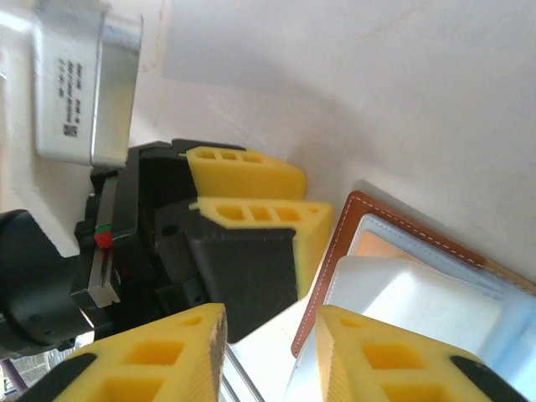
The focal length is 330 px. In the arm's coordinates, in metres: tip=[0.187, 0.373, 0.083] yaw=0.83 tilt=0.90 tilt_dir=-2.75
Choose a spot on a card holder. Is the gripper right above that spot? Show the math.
Card holder: at (402, 276)
Spot straight below the gripper: (391, 269)
Offset right in the image ≈ 0.003 m
Offset up in the image ≈ -0.002 m
Image right, in the arm's axes = (cos(yaw), sin(yaw)) = (cos(0.83), sin(0.83)) = (0.675, 0.738)
Image up, in the arm's axes = (-sin(yaw), cos(yaw)) = (-0.738, 0.675)
Move = offset right × image right + offset up × image up = 0.003 × (0.675, 0.738) + (-0.002) × (-0.738, 0.675) = (0.004, 0.001) m
New position = tip + move = (0.187, 0.373) + (0.004, 0.001) = (0.191, 0.374) m
Distance to move = √(0.004² + 0.001²) = 0.004 m
Lined up (within 0.02 m)? 0.004 < 0.02, so yes
